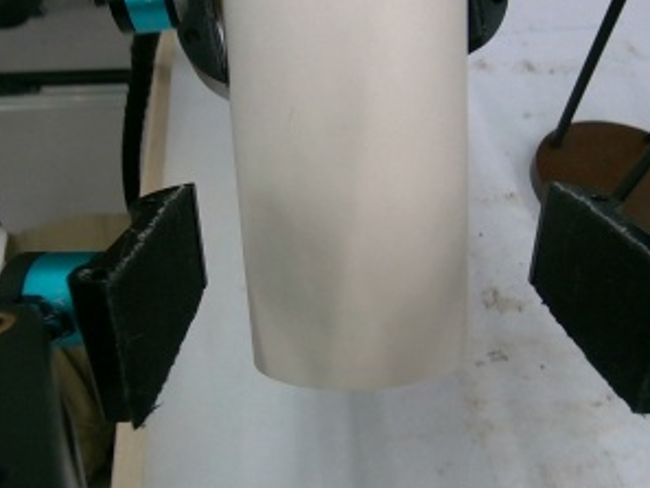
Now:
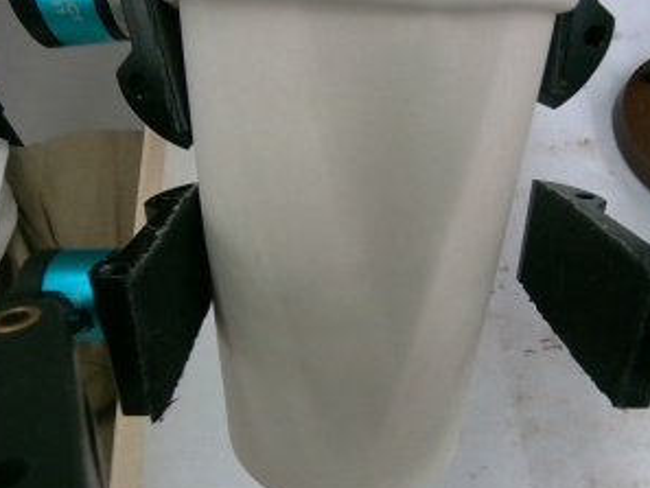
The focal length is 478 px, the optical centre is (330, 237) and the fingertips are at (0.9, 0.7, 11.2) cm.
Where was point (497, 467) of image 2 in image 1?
[461, 463]
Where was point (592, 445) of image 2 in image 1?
[539, 437]
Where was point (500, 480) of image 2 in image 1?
[464, 473]
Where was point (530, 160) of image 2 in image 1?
[471, 210]
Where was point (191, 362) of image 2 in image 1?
[176, 368]
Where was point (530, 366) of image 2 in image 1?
[482, 375]
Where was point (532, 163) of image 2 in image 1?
[472, 213]
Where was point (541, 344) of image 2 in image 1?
[489, 357]
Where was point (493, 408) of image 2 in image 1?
[454, 412]
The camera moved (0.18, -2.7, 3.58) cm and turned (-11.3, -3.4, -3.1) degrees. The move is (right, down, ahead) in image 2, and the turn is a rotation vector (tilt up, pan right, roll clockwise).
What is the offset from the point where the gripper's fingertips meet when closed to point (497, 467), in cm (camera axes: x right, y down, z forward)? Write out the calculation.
Same point in image 1: (461, 463)
Lens distortion: small
Without the rotation = (461, 463) rotated by (11.3, 3.4, 3.1) degrees = (472, 366)
Shift in y = 366 - 467 = -101 px
Pixels from centre = 366 - 237 = 129 px
Depth = (focal length * move down - pixels from centre * move ahead) / shift = (478 * (-2.7) - 129 * 3.58) / (-101) = (-1290.6 - 461.82) / (-101) = -1752.42 / (-101) = 17.4 cm
Right of the camera = (x - centre x) * depth / focal length = (497 - 330) * 17.4 / 478 = 6.1 cm
Down from the camera = (y - centre y) * depth / focal length = (467 - 237) * 17.4 / 478 = 8.4 cm
From the fingertips = (right, down, depth) - fingertips = (6.1, 8.4, 17.4) - (0.9, 0.7, 11.2) = (5.2, 7.7, 6.2) cm
Is that point where the fingertips would close? no
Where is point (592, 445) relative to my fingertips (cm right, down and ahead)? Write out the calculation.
Same point in image 1: (539, 437)
Lens distortion: small
Without the rotation = (539, 437) rotated by (11.3, 3.4, 3.1) degrees = (551, 348)
Shift in y = 348 - 445 = -97 px
Pixels from centre = 348 - 237 = 111 px
Depth = (focal length * move down - pixels from centre * move ahead) / shift = (478 * (-2.7) - 111 * 3.58) / (-97) = (-1290.6 - 397.38) / (-97) = -1687.98 / (-97) = 17.4 cm
Right of the camera = (x - centre x) * depth / focal length = (592 - 330) * 17.4 / 478 = 9.5 cm
Down from the camera = (y - centre y) * depth / focal length = (445 - 237) * 17.4 / 478 = 7.6 cm
From the fingertips = (right, down, depth) - fingertips = (9.5, 7.6, 17.4) - (0.9, 0.7, 11.2) = (8.6, 6.9, 6.2) cm
Is that point where the fingertips would close? no
